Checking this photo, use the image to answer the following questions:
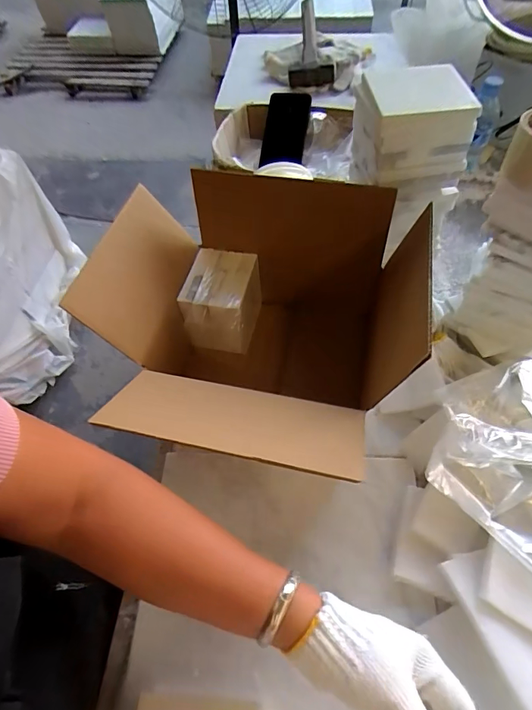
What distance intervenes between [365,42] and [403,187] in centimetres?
67.7

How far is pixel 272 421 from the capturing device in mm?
407

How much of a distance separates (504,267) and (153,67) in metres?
2.065

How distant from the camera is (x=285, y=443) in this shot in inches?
14.90

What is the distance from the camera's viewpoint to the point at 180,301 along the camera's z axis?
1.812 feet

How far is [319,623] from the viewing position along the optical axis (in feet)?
1.013

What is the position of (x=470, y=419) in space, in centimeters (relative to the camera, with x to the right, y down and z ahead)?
(22.5, 7.1, 47.2)

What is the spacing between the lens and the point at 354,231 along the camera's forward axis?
531mm

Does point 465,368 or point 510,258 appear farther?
point 465,368

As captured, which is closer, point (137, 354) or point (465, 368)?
point (137, 354)

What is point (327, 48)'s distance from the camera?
89.1cm

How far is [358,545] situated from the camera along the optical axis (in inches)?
18.40

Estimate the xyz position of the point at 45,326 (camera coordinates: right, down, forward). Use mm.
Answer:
(-771, -101, 1501)

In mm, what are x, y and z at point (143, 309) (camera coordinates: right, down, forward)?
(-145, -54, 506)

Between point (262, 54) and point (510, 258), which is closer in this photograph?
point (510, 258)

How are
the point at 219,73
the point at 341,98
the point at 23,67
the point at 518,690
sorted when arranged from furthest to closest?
the point at 23,67, the point at 219,73, the point at 341,98, the point at 518,690

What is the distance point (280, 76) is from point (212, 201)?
54.7 centimetres

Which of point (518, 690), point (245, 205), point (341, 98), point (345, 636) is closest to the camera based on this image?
point (345, 636)

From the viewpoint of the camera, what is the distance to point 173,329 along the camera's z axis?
557 mm

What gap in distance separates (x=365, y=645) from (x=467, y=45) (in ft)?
3.315

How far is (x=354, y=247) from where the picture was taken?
0.547 meters

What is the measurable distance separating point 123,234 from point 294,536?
402mm

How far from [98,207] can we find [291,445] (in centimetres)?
184.4
